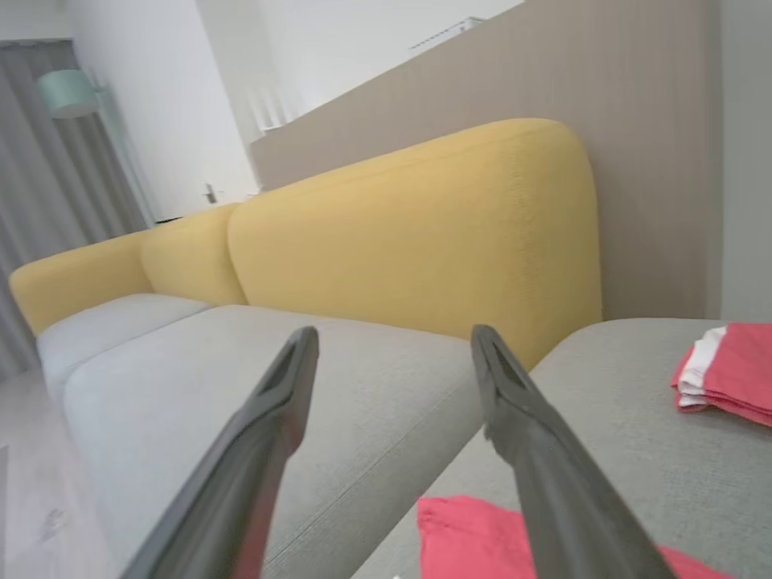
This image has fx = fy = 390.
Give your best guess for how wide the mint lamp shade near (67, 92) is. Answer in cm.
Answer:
That'd be about 27.8 centimetres.
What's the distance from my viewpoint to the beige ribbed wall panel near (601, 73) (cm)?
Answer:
The camera is 69.4 centimetres from the beige ribbed wall panel near (601, 73).
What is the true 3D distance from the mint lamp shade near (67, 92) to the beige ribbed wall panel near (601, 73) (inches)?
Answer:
Straight line: 111.6 inches.
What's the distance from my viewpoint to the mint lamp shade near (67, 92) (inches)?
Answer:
86.3 inches.
